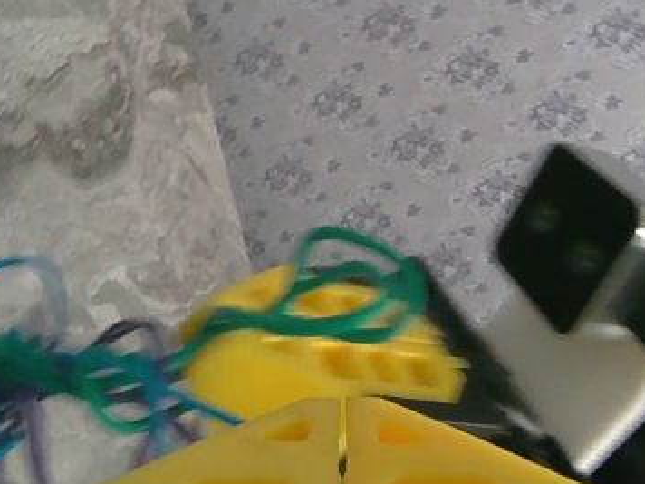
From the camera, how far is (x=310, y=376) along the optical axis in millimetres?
149

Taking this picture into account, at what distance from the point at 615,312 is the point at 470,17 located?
19.57 inches

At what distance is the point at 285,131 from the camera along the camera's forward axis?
0.685 meters

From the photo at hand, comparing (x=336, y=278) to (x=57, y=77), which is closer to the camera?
(x=336, y=278)

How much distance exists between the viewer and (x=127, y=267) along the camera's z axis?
0.456 meters

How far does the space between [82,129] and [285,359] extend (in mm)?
328

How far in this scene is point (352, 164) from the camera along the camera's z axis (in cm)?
67.7

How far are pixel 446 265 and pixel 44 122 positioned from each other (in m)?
0.402

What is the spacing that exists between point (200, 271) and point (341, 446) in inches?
18.87

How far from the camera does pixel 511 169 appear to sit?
0.643m

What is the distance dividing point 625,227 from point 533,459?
0.199 feet

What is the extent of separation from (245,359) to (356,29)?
0.548 m

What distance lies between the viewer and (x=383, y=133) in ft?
2.176

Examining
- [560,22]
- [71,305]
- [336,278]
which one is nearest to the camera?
[336,278]

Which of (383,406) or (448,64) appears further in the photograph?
(448,64)

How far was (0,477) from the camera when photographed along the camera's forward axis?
0.331 meters

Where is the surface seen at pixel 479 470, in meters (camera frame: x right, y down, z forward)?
(0.016, 0.023, 0.073)

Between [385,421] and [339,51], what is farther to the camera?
[339,51]

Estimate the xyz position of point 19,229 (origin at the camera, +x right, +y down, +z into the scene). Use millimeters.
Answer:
(-155, -7, 365)

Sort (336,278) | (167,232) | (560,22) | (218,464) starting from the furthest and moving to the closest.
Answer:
1. (560,22)
2. (167,232)
3. (336,278)
4. (218,464)

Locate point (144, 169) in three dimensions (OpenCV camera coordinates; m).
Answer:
(-0.124, -0.051, 0.492)

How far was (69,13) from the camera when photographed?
437 mm

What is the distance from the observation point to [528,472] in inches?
2.86
